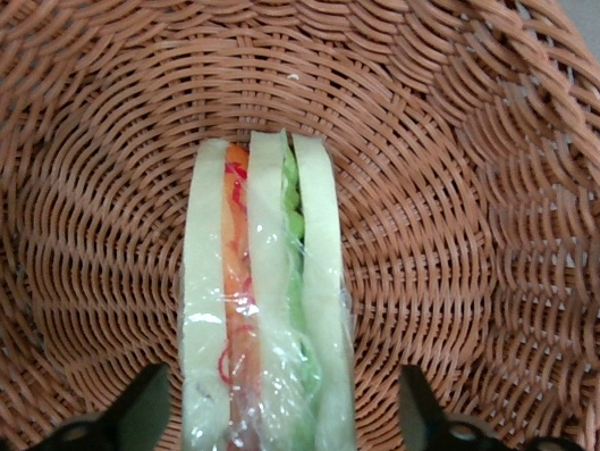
the round brown woven wicker basket at pixel [498, 184] depth (from camera) - 17cm
